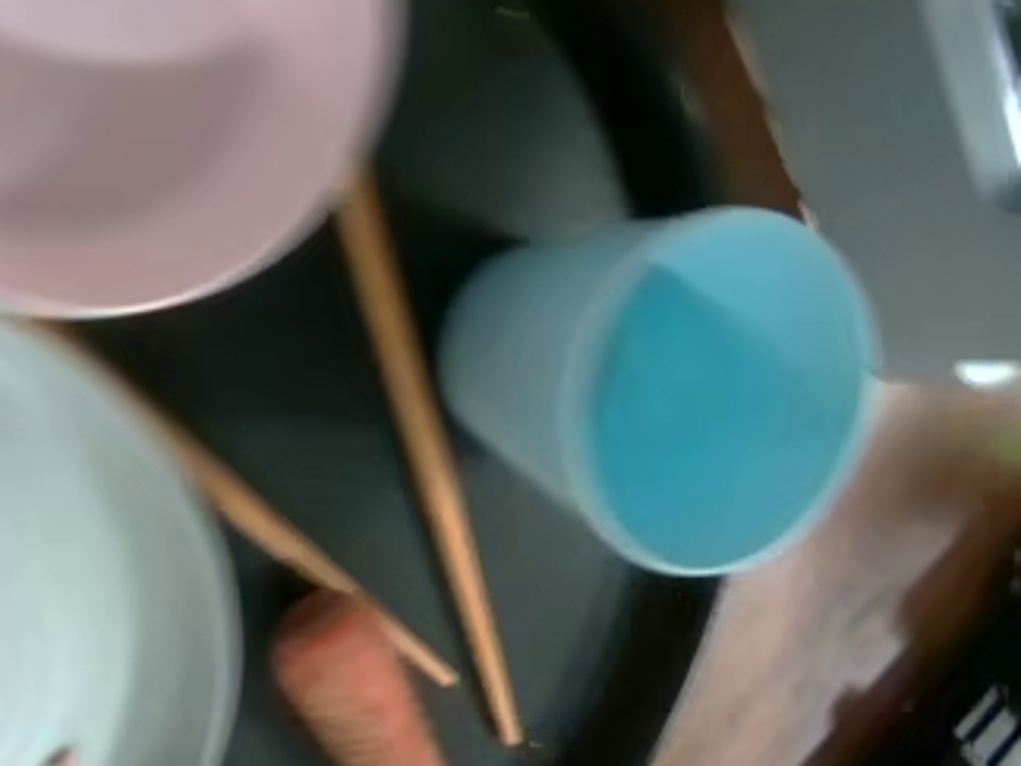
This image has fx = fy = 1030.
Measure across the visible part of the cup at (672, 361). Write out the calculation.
Actual size ≈ 7.3 cm
Edges: (564, 499), (786, 217)
Apparent size = √((786 - 564)² + (499 - 217)²) = 359 px
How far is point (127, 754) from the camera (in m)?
0.27
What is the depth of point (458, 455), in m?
0.29
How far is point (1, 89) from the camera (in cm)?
22.0
